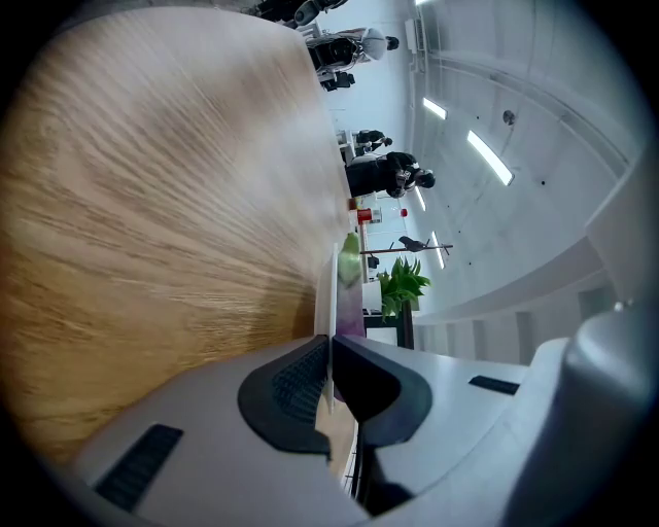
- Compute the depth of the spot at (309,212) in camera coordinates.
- approximately 0.194 metres
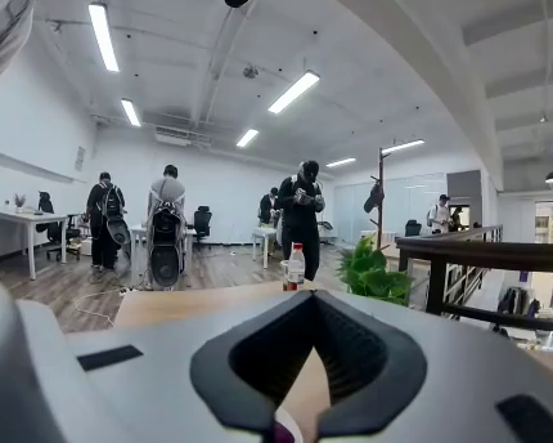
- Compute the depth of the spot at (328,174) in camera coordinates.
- approximately 6.244 metres
